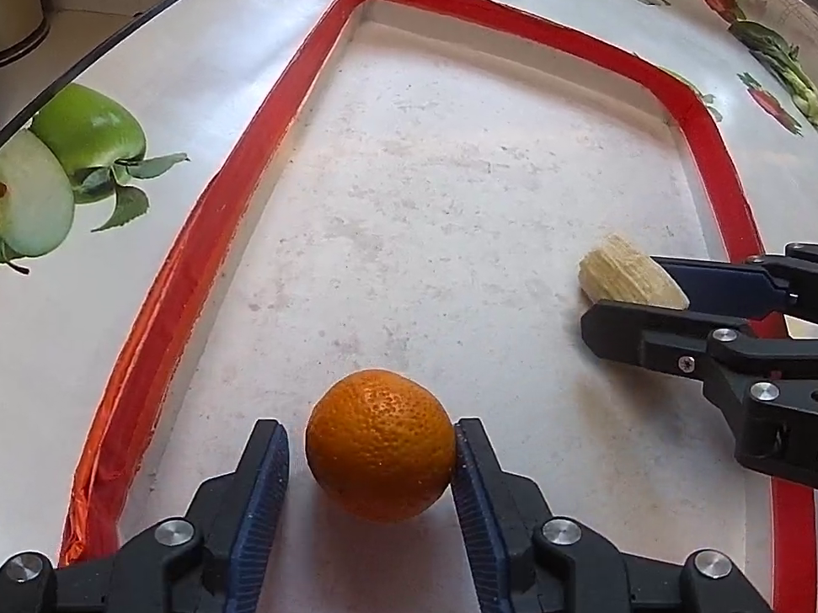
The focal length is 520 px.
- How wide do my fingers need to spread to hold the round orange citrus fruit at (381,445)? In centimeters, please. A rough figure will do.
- 4 cm.
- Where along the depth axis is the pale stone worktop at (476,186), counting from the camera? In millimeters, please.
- 198 mm.
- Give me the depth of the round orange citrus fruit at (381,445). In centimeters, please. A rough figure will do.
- 11 cm.
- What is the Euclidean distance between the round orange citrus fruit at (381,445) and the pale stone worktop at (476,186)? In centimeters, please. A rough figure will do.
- 13 cm.
